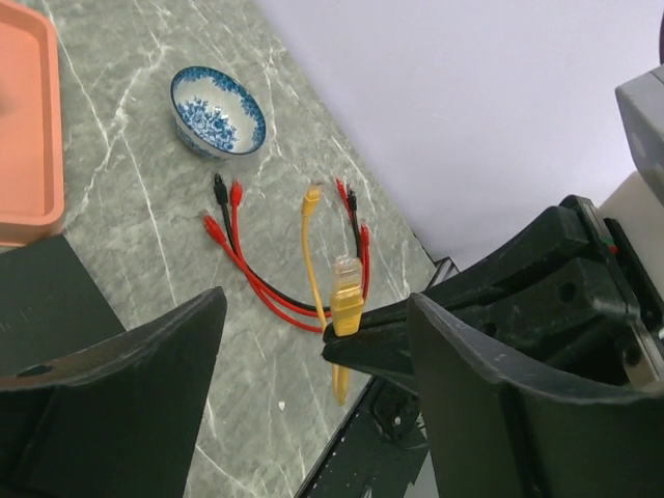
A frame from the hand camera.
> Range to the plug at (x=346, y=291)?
16.9 cm
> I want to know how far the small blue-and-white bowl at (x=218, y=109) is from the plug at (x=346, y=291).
42.5 cm
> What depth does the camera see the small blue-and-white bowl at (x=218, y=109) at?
51.5 cm
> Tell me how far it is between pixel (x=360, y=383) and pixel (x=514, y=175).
42.4 cm
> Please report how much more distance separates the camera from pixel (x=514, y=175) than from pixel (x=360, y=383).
14.5 cm
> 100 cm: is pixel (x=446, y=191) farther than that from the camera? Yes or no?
no
